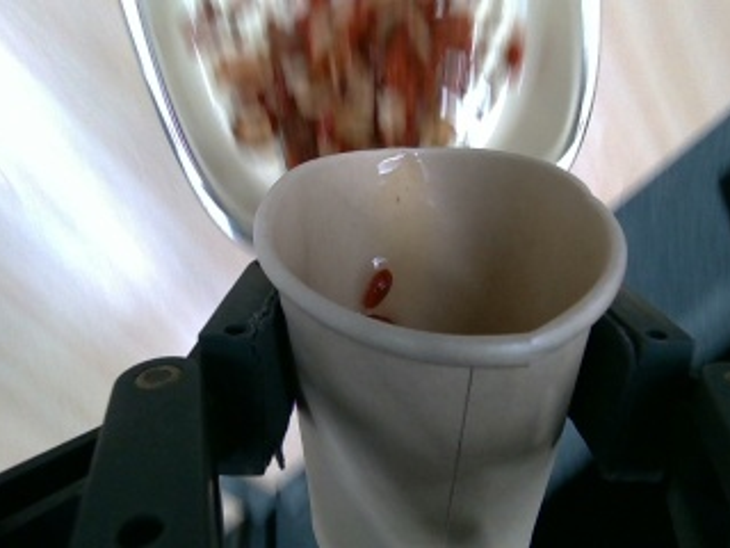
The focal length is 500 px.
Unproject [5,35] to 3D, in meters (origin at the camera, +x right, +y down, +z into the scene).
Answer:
(-0.167, -0.111, 0.235)

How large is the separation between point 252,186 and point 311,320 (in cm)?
11.1

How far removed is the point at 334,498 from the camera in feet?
0.29

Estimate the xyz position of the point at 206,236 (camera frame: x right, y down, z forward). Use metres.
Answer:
(-0.088, -0.021, 0.280)

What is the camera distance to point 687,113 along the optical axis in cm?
33.1

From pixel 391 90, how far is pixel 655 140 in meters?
0.26

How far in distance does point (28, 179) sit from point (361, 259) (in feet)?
0.70

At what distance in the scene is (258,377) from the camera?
7.5cm

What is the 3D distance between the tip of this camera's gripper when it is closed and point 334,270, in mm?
22

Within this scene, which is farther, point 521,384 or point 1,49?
point 1,49

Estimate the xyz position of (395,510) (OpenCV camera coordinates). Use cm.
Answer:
(0.5, 3.9, 8.1)

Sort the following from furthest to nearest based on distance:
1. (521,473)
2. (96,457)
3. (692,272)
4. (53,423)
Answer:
(692,272)
(53,423)
(521,473)
(96,457)

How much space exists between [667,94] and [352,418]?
35.3cm

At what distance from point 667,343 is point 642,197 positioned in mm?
1187

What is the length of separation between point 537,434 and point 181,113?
130 mm

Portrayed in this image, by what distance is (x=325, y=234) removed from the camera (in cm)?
11.0

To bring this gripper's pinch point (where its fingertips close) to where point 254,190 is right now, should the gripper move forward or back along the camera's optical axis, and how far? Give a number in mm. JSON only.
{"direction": "forward", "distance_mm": 56}

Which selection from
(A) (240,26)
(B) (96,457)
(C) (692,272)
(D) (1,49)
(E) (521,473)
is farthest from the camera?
(C) (692,272)

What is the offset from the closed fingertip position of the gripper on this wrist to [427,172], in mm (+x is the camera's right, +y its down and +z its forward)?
(3, -31, 8)

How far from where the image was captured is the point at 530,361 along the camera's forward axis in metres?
0.06

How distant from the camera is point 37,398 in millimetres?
284

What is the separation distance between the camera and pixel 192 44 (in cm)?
16.2

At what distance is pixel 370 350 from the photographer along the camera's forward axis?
0.06 metres

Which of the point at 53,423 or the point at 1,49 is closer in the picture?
the point at 1,49

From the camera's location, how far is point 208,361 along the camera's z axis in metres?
0.07

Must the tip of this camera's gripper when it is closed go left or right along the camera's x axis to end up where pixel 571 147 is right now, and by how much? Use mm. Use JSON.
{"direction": "right", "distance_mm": 63}

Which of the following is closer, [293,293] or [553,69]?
[293,293]
